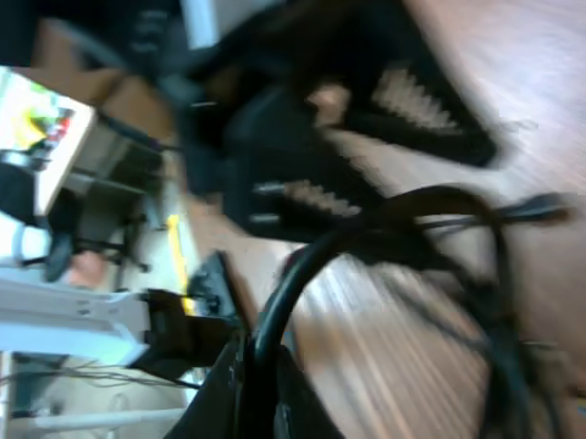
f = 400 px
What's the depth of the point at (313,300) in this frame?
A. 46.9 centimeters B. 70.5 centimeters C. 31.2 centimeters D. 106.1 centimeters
A
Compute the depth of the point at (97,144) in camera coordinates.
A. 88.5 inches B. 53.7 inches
A
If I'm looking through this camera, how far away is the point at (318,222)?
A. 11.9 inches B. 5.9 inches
B
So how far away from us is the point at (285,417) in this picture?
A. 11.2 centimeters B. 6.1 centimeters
B
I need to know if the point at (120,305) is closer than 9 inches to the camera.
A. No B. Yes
A
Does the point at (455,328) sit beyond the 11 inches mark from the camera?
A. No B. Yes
B
